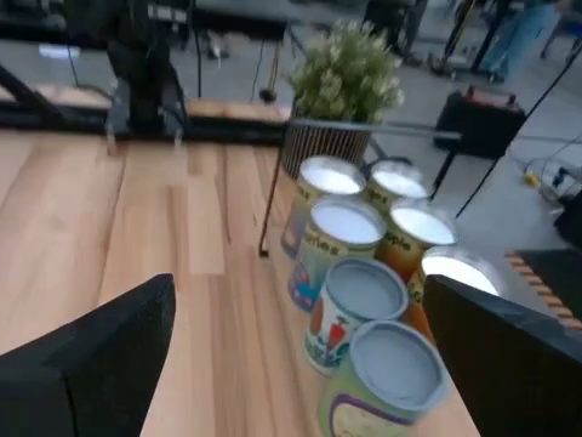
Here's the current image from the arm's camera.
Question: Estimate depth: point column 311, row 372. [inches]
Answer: 13.5 in.

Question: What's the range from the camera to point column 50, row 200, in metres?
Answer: 0.494 m.

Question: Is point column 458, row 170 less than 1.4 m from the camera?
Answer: No.

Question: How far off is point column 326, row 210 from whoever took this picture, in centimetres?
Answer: 35.7 cm.

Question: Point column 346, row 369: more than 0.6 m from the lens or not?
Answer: No.

